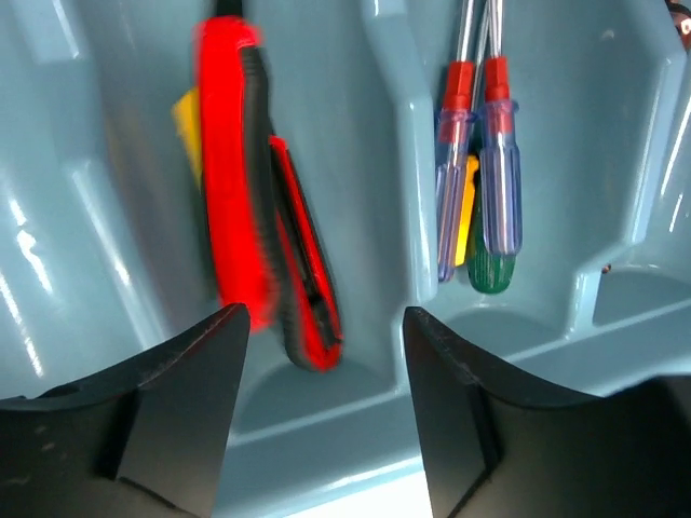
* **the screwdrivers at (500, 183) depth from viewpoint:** 231 millimetres
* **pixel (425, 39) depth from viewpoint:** 211 millimetres
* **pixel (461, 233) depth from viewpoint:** 251 millimetres
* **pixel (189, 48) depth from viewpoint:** 179 millimetres
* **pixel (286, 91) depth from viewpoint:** 193 millimetres
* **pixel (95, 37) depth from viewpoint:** 152 millimetres
